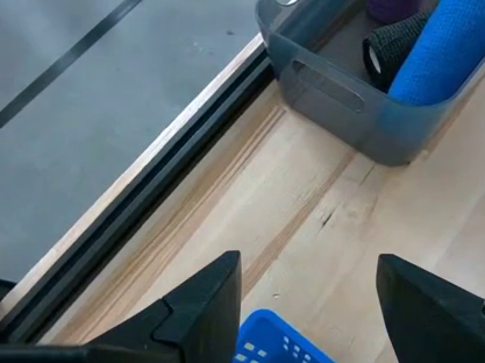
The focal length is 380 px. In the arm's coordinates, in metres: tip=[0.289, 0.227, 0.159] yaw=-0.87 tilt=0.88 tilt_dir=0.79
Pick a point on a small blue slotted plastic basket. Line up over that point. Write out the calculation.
Small blue slotted plastic basket: pixel (278, 356)
Spot straight below the gripper: (315, 339)
Error right in the image: about -0.023 m
Error up in the image: about -0.002 m
Image right, in the arm's axes = (cos(yaw), sin(yaw)) = (cos(-0.87), sin(-0.87)) = (0.645, -0.764)
Image up, in the arm's axes = (-sin(yaw), cos(yaw)) = (0.764, 0.645)
Move = error right * image right + error up * image up = -0.023 * (0.645, -0.764) + (-0.002) * (0.764, 0.645) = (-0.016, 0.016) m
Target = tip + move = (0.289, 0.227) + (-0.016, 0.016) = (0.273, 0.243) m
Length of the move = sqrt((-0.016)^2 + 0.016^2) = 0.023 m
Lined up before the move (within 0.02 m)? 0.023 >= 0.02, so no
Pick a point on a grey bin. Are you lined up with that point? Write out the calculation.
Grey bin: pixel (314, 28)
Spot straight below the gripper: (315, 339)
Error right in the image: about 0.013 m
Error up in the image: about 0.253 m
Image right, in the arm's axes = (cos(yaw), sin(yaw)) = (cos(-0.87), sin(-0.87)) = (0.645, -0.764)
Image up, in the arm's axes = (-sin(yaw), cos(yaw)) = (0.764, 0.645)
Move = error right * image right + error up * image up = 0.013 * (0.645, -0.764) + 0.253 * (0.764, 0.645) = (0.202, 0.153) m
Target = tip + move = (0.289, 0.227) + (0.202, 0.153) = (0.491, 0.380) m
Length of the move = sqrt(0.202^2 + 0.153^2) = 0.253 m
Lined up (within 0.02 m)? 0.253 >= 0.02, so no
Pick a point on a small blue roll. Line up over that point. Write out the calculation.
Small blue roll: pixel (470, 21)
Spot straight below the gripper: (315, 339)
Error right in the image: about 0.106 m
Error up in the image: about 0.178 m
Image right, in the arm's axes = (cos(yaw), sin(yaw)) = (cos(-0.87), sin(-0.87)) = (0.645, -0.764)
Image up, in the arm's axes = (-sin(yaw), cos(yaw)) = (0.764, 0.645)
Move = error right * image right + error up * image up = 0.106 * (0.645, -0.764) + 0.178 * (0.764, 0.645) = (0.204, 0.034) m
Target = tip + move = (0.289, 0.227) + (0.204, 0.034) = (0.493, 0.261) m
Length of the move = sqrt(0.204^2 + 0.034^2) = 0.207 m
Lined up before the move (within 0.02 m)? 0.207 >= 0.02, so no
